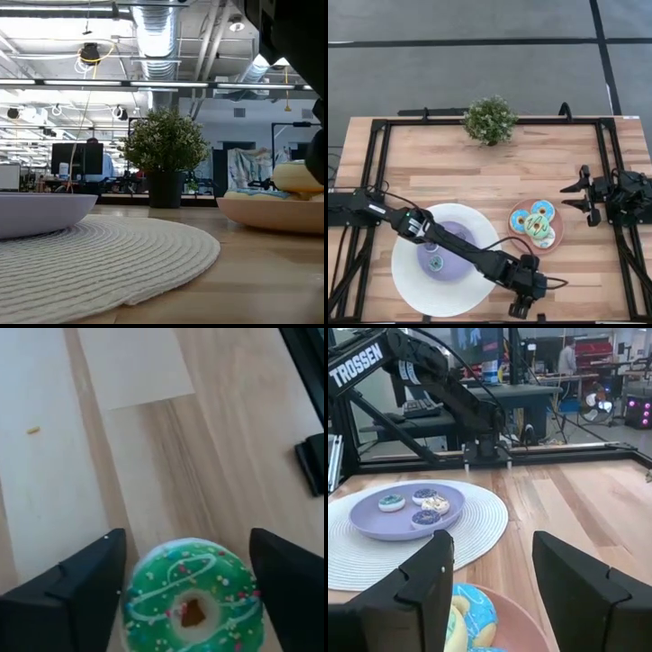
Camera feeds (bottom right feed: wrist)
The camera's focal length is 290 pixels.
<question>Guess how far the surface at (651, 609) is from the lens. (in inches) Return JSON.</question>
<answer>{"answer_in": 2.0}</answer>
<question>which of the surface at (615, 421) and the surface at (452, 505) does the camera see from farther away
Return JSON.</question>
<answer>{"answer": "surface at (615, 421)"}</answer>
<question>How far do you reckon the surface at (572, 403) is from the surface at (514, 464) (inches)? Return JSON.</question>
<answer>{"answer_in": 130.9}</answer>
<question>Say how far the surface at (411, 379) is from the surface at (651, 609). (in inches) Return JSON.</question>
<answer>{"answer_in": 19.1}</answer>
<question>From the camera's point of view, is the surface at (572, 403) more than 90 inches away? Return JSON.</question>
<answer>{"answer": true}</answer>
